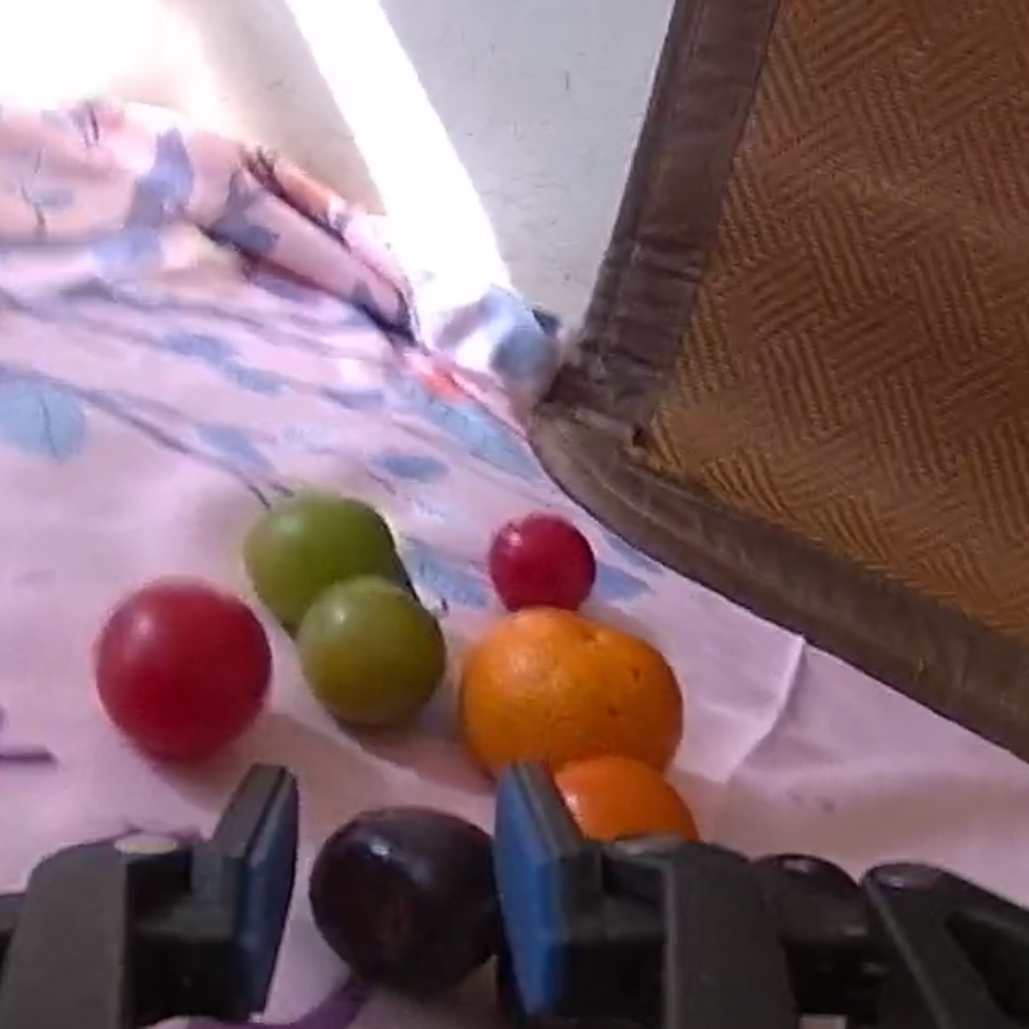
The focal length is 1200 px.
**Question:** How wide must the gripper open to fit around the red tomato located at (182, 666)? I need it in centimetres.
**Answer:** 2.9 centimetres

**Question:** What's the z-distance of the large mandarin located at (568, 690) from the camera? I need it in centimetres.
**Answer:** 20.3 centimetres

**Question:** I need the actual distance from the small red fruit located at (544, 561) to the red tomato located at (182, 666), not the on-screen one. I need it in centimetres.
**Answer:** 11.0 centimetres

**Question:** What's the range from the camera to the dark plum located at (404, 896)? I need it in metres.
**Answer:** 0.159 metres

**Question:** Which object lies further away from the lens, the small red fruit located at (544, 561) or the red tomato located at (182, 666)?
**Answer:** the small red fruit

